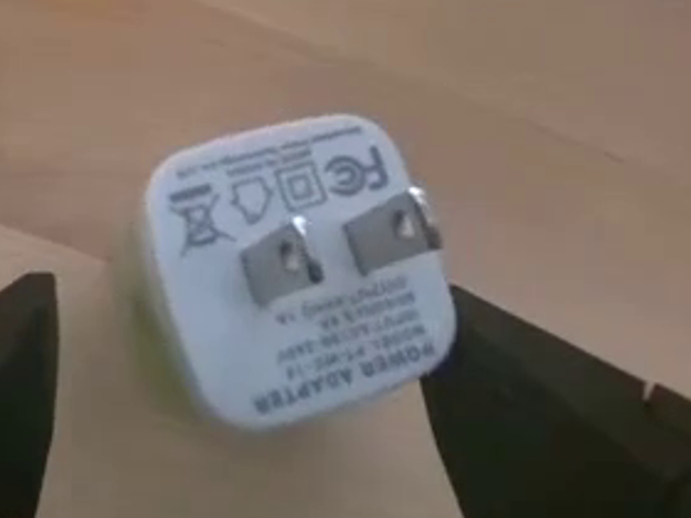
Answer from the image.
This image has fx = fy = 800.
[request] The surface at x=265, y=356 or the surface at x=477, y=55, farther from camera? Answer in a sentence.
[reply] I'd go with the surface at x=477, y=55.
[request] Measure how much further back the surface at x=72, y=435 is relative to the surface at x=8, y=341. Answer in a sentence.
[reply] That's about 0.033 m.
[request] Give me the depth of the surface at x=255, y=171. Tell me briefly.
[reply] Approximately 0.086 m.
[request] For this image, determine the depth of the surface at x=245, y=250. Tell me briefly.
[reply] 0.085 m, roughly.
